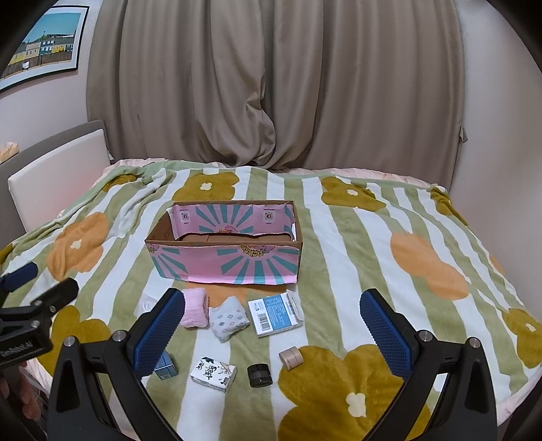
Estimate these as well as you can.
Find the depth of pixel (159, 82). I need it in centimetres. 64.6 centimetres
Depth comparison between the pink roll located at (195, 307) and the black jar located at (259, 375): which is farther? The pink roll
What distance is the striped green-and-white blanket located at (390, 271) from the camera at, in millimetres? 406 millimetres
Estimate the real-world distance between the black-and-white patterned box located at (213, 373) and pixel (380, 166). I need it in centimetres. 101.1 centimetres
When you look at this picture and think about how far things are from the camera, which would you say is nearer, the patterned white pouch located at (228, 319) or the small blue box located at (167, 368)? The small blue box
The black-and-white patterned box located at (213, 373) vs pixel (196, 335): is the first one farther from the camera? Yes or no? No
